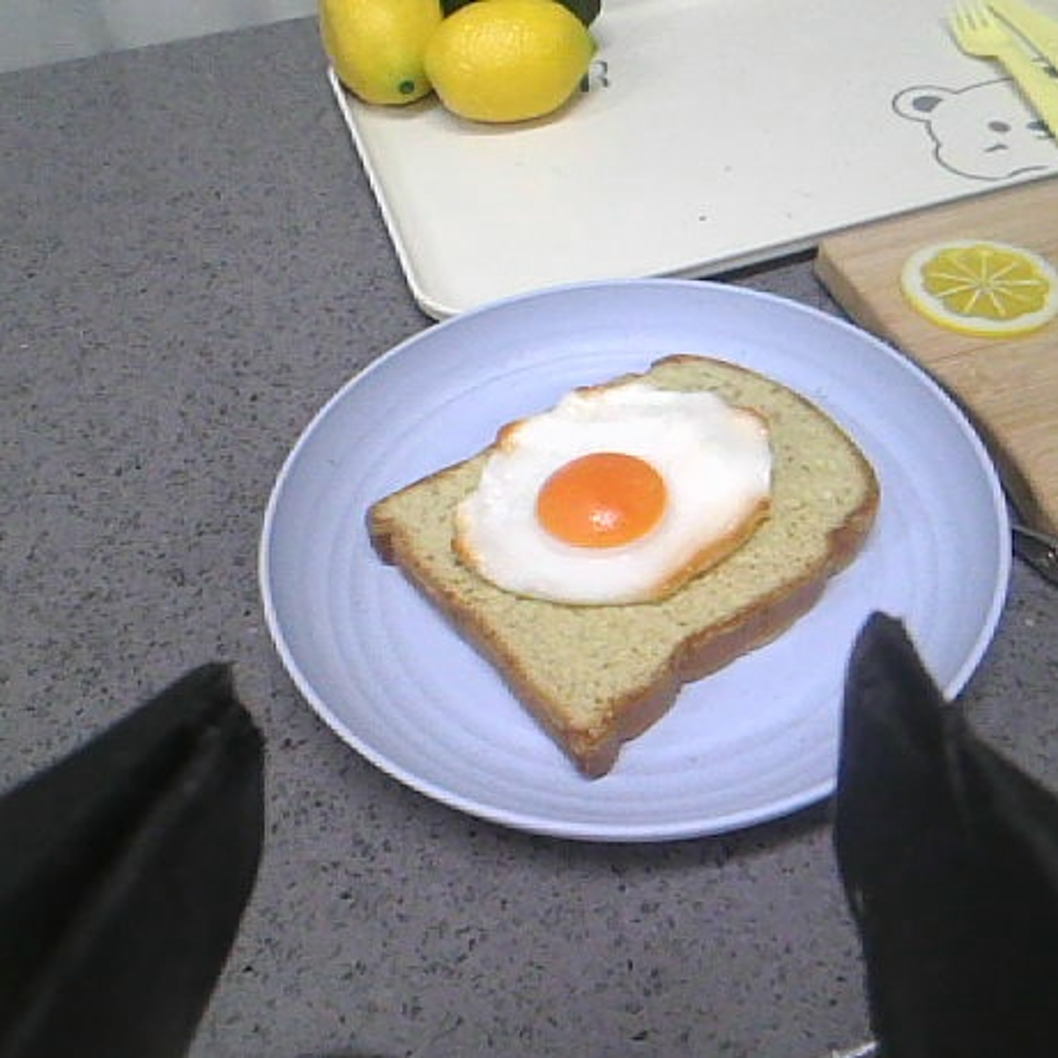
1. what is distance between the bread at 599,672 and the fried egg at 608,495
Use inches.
2.2 inches.
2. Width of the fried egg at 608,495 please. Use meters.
0.092 meters.
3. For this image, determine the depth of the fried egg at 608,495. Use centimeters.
33.8 centimeters.
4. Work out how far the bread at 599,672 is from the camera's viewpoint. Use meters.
0.311 meters.
